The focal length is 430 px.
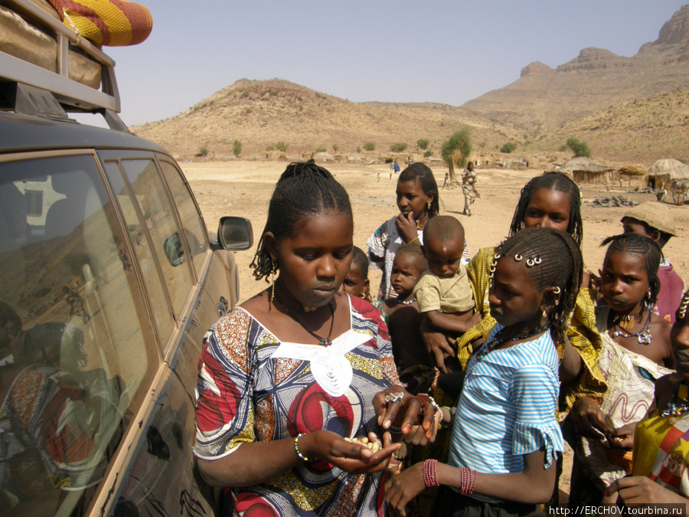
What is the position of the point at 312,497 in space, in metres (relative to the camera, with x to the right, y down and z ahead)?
(-0.10, 0.78, 1.39)

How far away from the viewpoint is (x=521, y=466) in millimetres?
1660

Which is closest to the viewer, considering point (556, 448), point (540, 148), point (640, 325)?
point (556, 448)

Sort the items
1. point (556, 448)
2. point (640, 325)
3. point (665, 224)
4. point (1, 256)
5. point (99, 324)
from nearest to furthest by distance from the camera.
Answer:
point (1, 256)
point (99, 324)
point (556, 448)
point (640, 325)
point (665, 224)

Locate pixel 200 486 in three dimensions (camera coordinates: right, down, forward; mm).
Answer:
(-474, 750, 1401)

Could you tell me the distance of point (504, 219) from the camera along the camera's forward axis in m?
13.3

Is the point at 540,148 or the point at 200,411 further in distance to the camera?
the point at 540,148

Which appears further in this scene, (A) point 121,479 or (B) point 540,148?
(B) point 540,148

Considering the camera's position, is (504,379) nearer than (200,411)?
No

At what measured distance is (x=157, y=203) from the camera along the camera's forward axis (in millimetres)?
2273

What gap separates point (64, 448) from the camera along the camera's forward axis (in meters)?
0.99

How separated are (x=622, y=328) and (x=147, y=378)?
90.4 inches

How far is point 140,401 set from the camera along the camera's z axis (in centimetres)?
131

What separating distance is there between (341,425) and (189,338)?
2.79ft

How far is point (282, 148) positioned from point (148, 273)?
4702 centimetres

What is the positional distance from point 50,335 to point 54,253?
23 centimetres

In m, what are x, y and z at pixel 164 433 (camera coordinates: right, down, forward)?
(-0.56, 0.54, 1.32)

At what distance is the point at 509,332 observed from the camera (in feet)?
5.85

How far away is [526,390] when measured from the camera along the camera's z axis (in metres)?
1.54

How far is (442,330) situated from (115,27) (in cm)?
246

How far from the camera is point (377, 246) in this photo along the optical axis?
11.8ft

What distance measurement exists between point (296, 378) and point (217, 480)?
0.38 m

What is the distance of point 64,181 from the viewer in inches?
49.1
